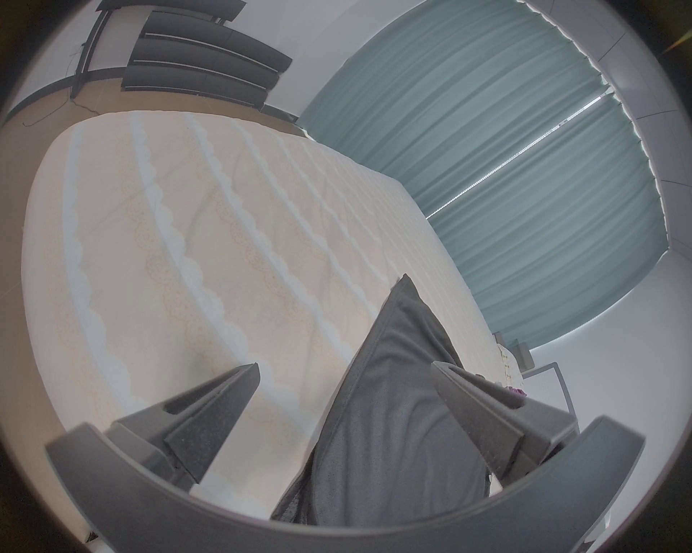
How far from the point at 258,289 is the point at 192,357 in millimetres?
73

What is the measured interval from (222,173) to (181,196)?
0.062 meters

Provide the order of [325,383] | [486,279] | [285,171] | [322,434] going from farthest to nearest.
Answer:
[486,279] → [285,171] → [325,383] → [322,434]

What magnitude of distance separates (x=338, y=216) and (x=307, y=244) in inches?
4.35

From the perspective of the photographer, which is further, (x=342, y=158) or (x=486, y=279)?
(x=486, y=279)

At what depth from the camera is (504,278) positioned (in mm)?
1270

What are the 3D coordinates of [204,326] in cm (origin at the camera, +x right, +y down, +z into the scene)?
(-9.5, 3.3, 10.4)

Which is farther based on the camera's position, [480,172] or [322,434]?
[480,172]

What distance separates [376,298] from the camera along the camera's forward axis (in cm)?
26.0

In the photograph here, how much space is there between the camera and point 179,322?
93mm

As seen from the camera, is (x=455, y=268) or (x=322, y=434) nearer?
(x=322, y=434)

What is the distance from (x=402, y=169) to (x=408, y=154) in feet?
0.445

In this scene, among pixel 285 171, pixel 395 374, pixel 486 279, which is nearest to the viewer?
pixel 395 374

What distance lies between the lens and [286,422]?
10.9cm

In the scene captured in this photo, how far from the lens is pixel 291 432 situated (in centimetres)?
10.7

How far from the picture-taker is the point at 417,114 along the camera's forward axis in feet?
3.711

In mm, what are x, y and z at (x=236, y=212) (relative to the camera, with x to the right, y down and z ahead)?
(-108, -63, 164)

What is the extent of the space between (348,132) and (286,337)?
188.6cm

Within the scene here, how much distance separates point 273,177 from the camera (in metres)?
0.229

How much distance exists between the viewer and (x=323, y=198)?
0.299 m

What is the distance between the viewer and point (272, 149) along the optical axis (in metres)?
0.257

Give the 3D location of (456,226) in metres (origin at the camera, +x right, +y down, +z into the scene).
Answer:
(0.879, -0.402, 1.326)

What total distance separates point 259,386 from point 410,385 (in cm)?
18.9
